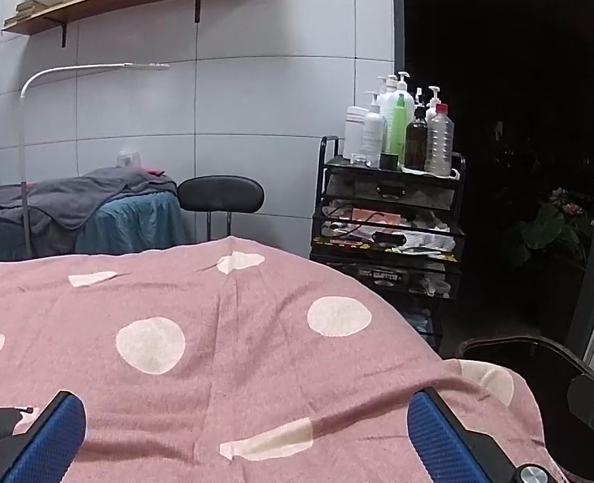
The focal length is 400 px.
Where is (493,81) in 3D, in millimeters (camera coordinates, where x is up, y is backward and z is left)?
(1089, -2340, -1338)

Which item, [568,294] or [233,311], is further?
[568,294]

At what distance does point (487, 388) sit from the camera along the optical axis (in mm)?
300

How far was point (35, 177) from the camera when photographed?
166.9cm

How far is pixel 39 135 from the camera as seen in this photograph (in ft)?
5.29

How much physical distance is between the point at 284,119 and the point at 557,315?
1.77 metres

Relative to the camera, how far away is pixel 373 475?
0.637 feet

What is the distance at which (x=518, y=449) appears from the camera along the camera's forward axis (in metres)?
0.22

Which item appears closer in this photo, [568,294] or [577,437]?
[577,437]

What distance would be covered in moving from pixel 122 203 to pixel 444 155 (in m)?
0.87

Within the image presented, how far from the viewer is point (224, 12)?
4.430ft

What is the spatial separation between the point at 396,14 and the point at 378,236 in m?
0.94

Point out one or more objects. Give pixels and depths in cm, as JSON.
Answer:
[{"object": "blue massage bed", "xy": [134, 223], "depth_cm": 110.6}, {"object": "pink dotted bedspread", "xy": [180, 377], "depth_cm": 34.8}, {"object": "black cart", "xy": [390, 232], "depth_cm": 81.7}, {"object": "black stool", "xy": [221, 196], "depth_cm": 140.8}]

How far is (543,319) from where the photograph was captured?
6.818ft

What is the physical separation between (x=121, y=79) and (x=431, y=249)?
4.549ft

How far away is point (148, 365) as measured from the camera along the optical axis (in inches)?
13.46

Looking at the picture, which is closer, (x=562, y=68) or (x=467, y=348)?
(x=467, y=348)

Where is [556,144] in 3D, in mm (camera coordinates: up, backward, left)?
(710, -2363, -1838)
